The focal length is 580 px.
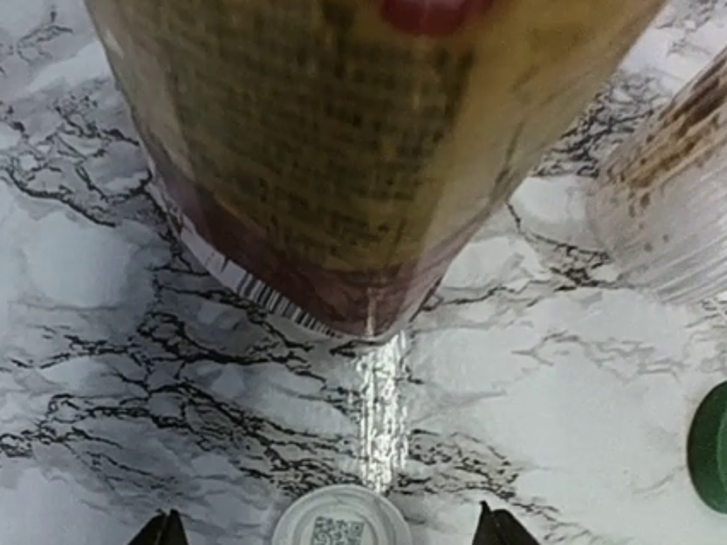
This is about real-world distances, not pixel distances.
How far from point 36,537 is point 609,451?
14.8 cm

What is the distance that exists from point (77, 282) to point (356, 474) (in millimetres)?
84

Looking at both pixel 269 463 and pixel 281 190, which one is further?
pixel 269 463

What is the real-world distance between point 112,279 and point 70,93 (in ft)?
0.195

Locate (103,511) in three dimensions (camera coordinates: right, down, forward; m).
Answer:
(-0.061, 0.058, 0.120)

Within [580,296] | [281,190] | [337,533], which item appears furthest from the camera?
[580,296]

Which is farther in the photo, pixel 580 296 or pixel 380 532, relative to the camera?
pixel 580 296

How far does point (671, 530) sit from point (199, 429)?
0.427 ft

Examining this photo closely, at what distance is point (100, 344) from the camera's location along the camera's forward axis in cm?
13.1

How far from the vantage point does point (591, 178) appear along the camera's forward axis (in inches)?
6.36

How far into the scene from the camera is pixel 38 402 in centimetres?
12.5

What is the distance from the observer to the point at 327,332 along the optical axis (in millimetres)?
136

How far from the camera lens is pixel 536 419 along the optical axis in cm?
14.0

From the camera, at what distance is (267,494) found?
0.418 ft

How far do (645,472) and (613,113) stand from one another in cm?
10.9

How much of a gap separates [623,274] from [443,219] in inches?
4.35

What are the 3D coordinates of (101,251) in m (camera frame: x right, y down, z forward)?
(-0.067, -0.005, 0.137)

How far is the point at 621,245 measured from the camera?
14.5 centimetres

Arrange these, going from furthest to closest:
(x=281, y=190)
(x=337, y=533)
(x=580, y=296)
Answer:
(x=580, y=296), (x=337, y=533), (x=281, y=190)

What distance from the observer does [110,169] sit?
143 mm

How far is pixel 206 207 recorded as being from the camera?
0.085 metres

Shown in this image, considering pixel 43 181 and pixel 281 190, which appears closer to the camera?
pixel 281 190

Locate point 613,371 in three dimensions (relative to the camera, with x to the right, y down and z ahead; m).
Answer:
(0.068, 0.027, 0.146)
